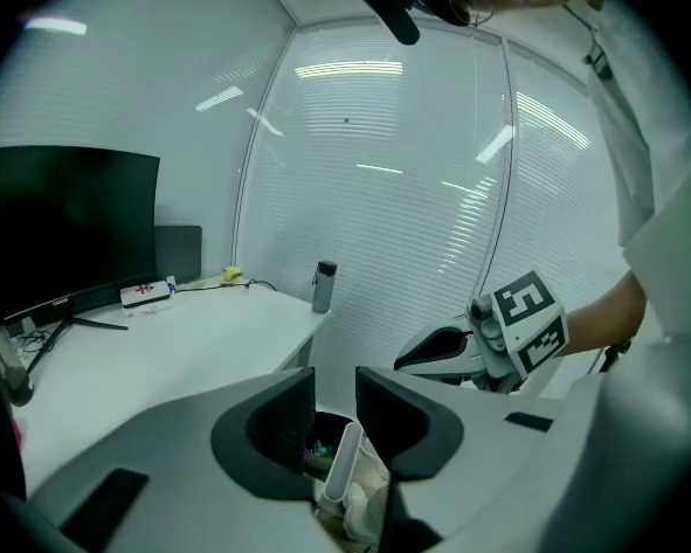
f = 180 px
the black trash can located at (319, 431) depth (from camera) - 71.9cm
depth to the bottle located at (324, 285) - 65.2cm
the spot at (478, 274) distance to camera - 60.6cm
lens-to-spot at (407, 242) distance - 66.0cm
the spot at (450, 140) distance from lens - 53.7cm
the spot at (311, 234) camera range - 75.3cm
